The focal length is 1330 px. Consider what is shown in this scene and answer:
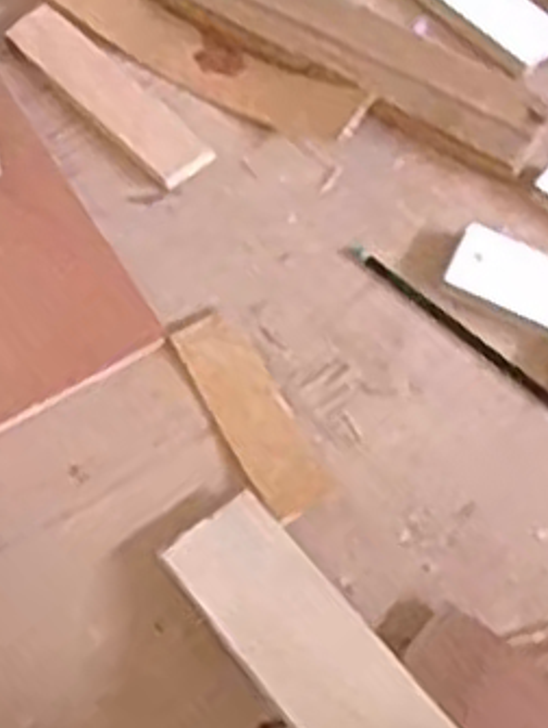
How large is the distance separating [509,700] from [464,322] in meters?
0.241

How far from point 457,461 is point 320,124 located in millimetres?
255

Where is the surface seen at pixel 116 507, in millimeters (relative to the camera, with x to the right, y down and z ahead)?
(-93, 85, 782)

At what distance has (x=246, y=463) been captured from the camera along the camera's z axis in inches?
31.18

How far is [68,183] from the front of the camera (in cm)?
88.5

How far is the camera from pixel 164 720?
0.724m

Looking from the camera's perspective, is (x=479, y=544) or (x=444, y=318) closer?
(x=479, y=544)

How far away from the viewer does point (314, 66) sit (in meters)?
0.920

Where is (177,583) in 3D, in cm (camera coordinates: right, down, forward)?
(-5.5, 12.4, 74.9)

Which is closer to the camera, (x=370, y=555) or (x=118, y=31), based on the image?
(x=370, y=555)

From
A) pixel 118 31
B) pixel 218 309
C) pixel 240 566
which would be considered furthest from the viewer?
pixel 118 31

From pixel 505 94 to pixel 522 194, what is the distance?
75 mm

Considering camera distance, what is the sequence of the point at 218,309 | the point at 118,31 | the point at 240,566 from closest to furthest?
the point at 240,566 → the point at 218,309 → the point at 118,31

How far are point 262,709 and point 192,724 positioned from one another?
1.54 inches

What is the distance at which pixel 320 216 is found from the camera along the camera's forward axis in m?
0.883

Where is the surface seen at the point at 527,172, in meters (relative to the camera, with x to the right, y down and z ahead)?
(0.166, -0.125, 0.884)

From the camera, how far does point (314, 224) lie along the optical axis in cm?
88.0

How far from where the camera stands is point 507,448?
80.6 centimetres

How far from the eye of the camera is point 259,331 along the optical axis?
844 millimetres

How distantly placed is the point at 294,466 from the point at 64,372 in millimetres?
155

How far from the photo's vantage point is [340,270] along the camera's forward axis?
2.856 ft

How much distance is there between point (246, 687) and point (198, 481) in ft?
0.416
